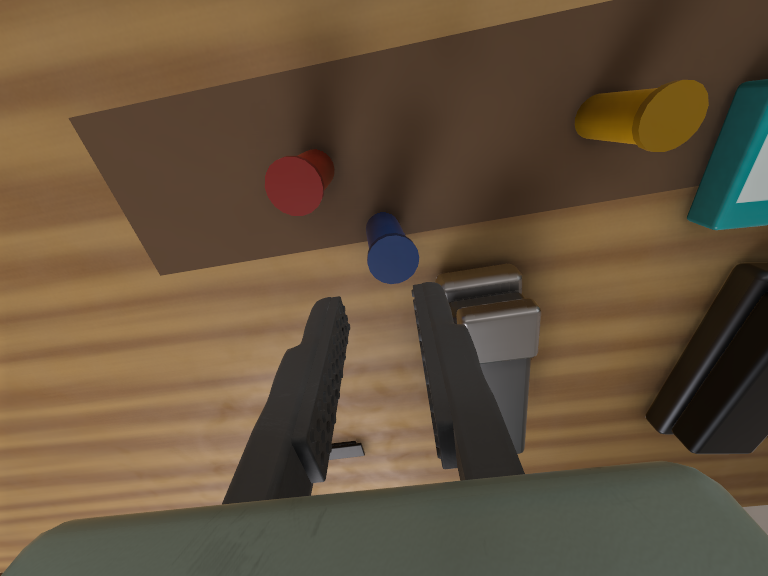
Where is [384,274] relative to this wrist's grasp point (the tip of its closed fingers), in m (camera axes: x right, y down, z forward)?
(0.002, -0.006, 0.024)

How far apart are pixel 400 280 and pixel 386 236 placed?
25mm

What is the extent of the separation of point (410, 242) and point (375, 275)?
24mm

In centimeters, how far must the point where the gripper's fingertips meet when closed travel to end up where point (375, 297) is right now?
9.5

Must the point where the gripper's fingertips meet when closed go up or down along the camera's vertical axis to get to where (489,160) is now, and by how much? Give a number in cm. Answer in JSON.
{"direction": "up", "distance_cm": 7.4}

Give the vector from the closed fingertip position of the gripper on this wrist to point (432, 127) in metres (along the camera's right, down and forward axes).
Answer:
(0.029, -0.089, 0.041)

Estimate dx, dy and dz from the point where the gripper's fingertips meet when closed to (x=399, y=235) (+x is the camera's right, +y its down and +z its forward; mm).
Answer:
(9, -25, 16)

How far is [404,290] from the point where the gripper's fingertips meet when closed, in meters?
0.094

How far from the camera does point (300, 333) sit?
0.805ft

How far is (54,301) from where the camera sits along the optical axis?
0.231 metres

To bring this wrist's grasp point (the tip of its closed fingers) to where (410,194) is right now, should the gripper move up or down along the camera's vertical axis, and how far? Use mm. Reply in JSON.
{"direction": "up", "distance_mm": 57}

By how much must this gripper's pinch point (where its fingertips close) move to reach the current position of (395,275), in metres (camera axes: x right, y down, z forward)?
(0.007, -0.006, 0.024)

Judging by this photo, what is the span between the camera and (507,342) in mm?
174

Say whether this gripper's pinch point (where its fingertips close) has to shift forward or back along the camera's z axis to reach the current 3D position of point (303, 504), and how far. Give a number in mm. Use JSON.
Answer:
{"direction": "back", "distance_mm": 96}

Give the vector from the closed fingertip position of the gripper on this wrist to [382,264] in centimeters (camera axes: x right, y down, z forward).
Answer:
(0.1, -1.1, 2.1)

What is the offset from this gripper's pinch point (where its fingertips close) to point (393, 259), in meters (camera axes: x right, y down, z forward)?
(0.006, -0.013, 0.020)

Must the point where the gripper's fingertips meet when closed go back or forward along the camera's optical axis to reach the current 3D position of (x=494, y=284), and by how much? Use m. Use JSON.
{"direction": "forward", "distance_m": 0.065}

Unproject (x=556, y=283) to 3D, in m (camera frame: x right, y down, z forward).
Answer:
(0.124, -0.003, 0.224)

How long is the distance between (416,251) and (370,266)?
24mm

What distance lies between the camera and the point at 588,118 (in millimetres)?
163
